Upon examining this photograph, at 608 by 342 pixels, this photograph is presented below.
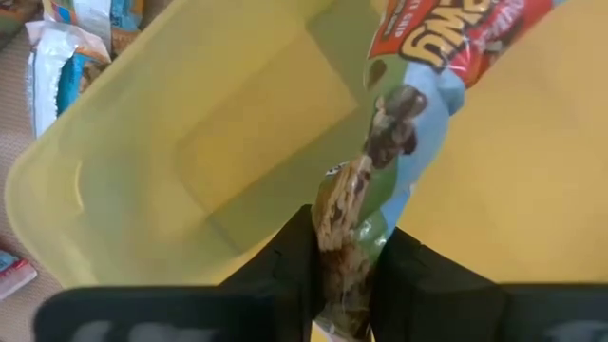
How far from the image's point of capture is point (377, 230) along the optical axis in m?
0.070

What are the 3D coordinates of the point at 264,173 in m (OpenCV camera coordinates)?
(-0.018, 0.002, 0.142)

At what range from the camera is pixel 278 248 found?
0.233 ft

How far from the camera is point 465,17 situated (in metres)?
0.063

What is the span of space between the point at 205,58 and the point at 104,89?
4.3 cm

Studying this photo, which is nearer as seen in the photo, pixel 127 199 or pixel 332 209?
pixel 332 209

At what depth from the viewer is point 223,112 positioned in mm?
138

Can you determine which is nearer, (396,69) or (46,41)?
(396,69)

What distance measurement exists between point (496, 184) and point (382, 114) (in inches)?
3.74

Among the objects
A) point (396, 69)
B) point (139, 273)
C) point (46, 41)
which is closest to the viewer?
point (396, 69)

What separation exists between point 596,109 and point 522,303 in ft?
0.437

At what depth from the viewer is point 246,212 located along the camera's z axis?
147 millimetres

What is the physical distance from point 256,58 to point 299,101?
0.086ft

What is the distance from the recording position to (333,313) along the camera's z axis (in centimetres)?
7.9

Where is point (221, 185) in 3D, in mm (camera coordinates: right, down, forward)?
(-39, 8, 145)

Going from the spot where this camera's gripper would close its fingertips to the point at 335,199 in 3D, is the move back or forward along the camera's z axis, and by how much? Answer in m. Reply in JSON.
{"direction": "back", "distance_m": 0.035}

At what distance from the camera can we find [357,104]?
13.1 centimetres

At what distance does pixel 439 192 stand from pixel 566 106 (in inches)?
2.36

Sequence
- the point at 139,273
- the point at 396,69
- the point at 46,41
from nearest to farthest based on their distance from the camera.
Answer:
the point at 396,69, the point at 46,41, the point at 139,273

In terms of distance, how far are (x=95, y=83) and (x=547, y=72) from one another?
0.606 ft

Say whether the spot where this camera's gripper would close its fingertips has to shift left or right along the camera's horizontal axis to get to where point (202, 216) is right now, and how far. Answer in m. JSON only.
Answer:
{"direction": "left", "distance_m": 0.059}

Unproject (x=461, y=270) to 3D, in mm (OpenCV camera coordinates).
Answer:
(32, 21, 62)

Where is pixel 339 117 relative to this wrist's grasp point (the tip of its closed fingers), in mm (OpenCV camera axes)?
(5, -41, 23)

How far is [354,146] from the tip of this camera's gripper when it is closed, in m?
0.041

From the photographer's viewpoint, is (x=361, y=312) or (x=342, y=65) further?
(x=342, y=65)

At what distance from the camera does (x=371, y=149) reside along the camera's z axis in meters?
0.067

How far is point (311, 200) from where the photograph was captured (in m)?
0.142
